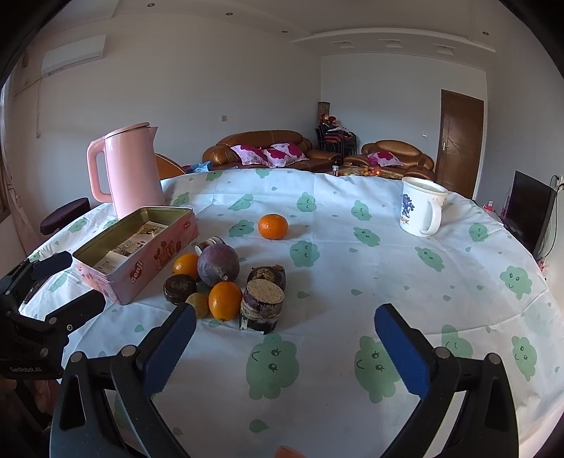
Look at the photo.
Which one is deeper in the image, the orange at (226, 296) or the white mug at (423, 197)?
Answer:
the white mug
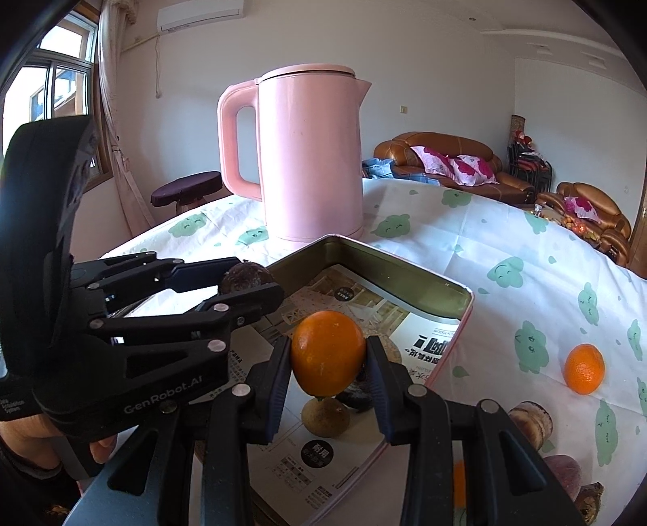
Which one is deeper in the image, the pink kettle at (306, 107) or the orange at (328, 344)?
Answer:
the pink kettle
